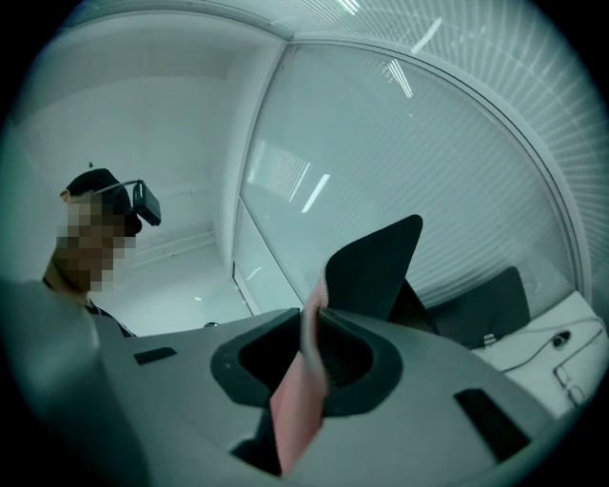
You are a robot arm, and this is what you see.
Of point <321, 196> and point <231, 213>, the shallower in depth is point <321, 196>.
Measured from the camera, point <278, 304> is 1.31 meters away.
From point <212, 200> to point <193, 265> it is 1.58 meters.
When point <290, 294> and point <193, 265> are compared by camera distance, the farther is point <193, 265>.
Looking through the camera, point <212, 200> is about 2.17 meters away.
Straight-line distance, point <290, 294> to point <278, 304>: 0.37 meters.
